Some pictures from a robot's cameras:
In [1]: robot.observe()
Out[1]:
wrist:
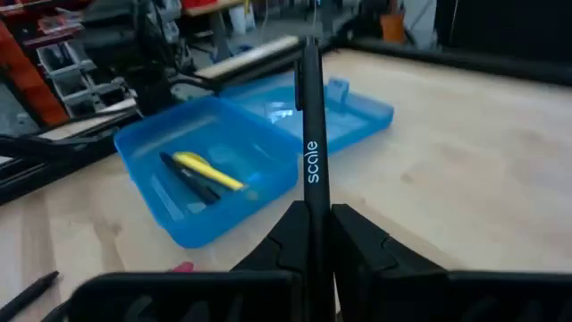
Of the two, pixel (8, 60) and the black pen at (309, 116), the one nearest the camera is the black pen at (309, 116).
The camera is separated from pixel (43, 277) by 24 cm.
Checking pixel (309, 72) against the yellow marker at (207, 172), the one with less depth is pixel (309, 72).
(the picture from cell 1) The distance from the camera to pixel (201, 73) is 59 cm.
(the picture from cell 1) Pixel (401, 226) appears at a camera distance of 23 cm.
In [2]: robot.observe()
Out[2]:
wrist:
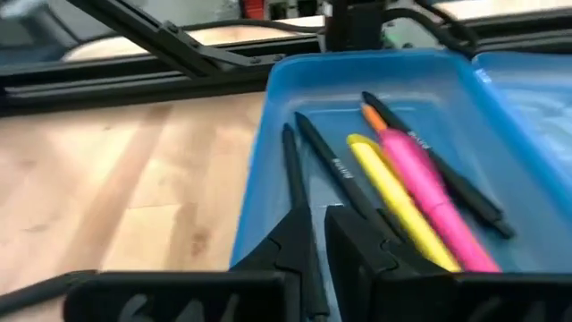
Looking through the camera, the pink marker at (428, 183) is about 16 cm away.
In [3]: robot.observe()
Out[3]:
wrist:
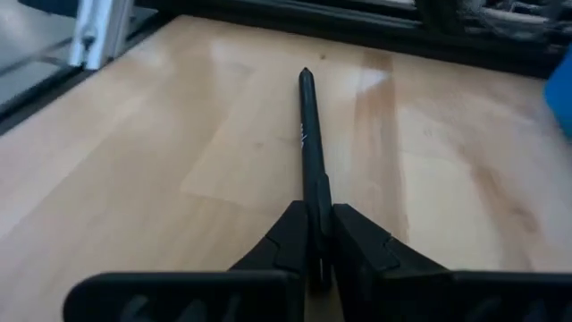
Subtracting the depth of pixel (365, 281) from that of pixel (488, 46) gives 14 cm.
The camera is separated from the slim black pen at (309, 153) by 12 cm.
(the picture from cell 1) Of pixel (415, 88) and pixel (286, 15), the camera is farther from pixel (286, 15).
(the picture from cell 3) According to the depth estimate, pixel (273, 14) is 21 cm from the camera.
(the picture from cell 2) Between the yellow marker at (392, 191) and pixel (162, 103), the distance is 22 cm.
